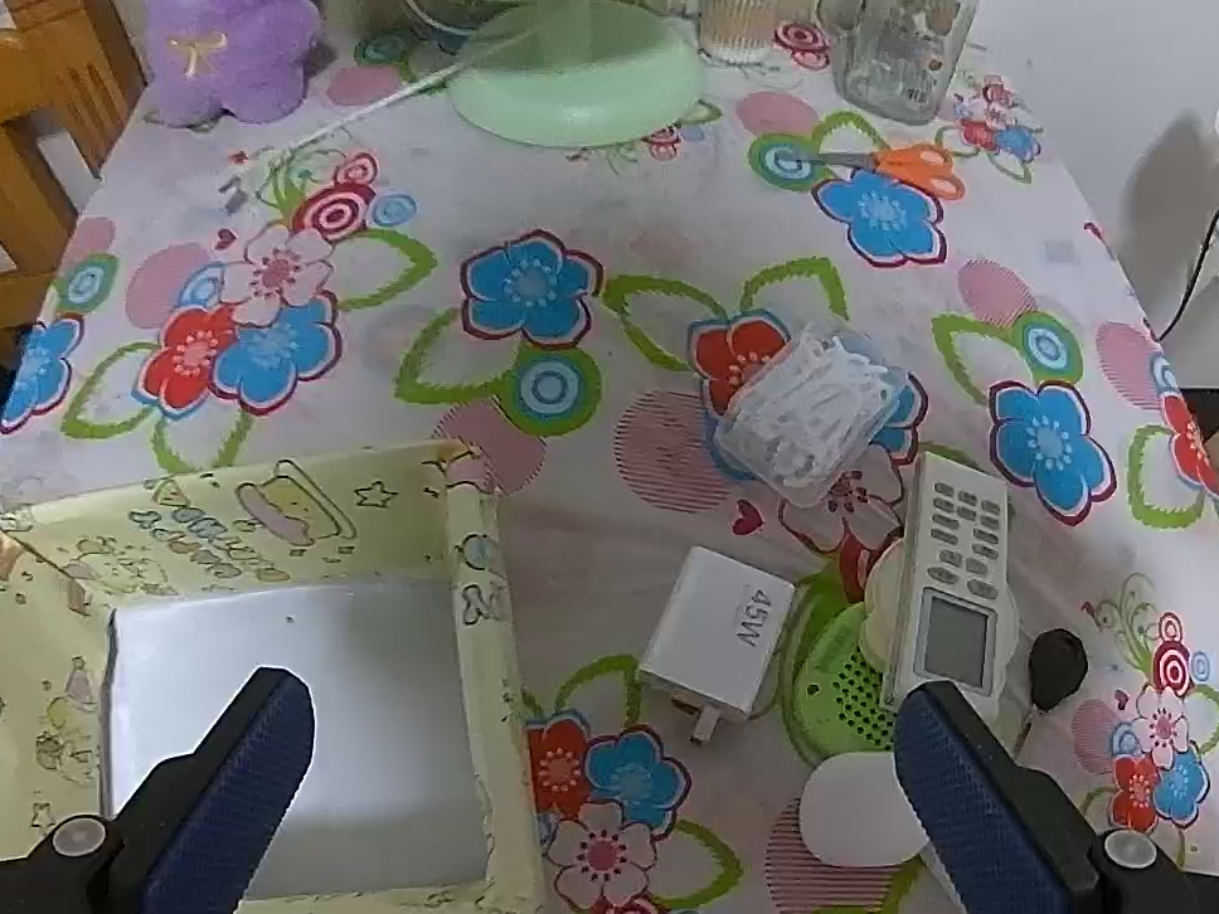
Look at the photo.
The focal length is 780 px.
[request] Looking at this photo, what's the depth of the white charger @ (719, 627)?
[reply] Roughly 0.289 m
[request] Edge to edge, how wide is the white charger @ (719, 627)?
[reply] Roughly 0.045 m
